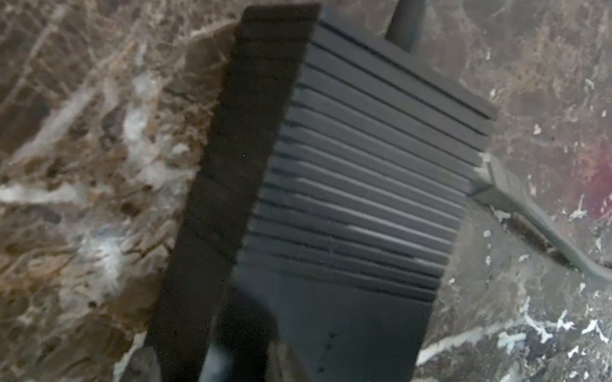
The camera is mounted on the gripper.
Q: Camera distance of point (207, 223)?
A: The image puts point (207, 223) at a depth of 102 millimeters.
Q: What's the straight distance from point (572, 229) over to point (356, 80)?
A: Point (572, 229) and point (356, 80) are 171 millimeters apart.
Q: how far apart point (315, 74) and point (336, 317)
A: distance from point (315, 74) to point (336, 317) is roughly 51 millimeters
